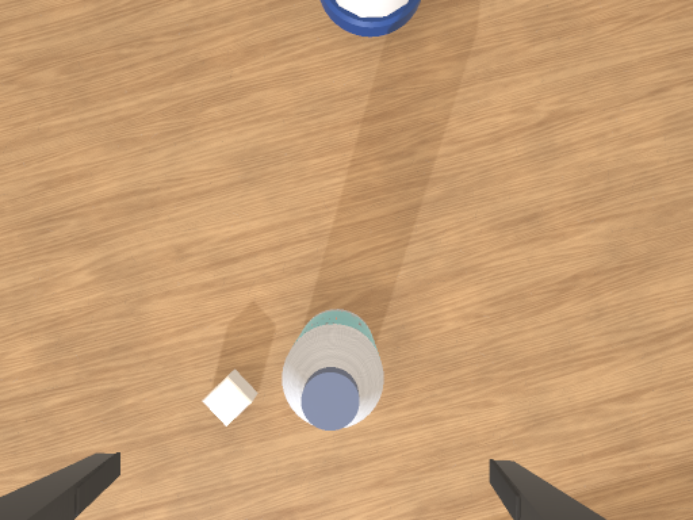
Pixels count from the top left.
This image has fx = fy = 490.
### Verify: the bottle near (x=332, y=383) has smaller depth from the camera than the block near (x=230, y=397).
yes

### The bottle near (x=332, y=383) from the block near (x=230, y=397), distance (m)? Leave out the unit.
0.167

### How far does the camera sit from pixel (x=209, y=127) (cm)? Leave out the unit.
41.9

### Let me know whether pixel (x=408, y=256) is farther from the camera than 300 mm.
yes

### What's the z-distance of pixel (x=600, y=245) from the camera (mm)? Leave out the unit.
419

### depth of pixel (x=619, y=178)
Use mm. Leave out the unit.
419

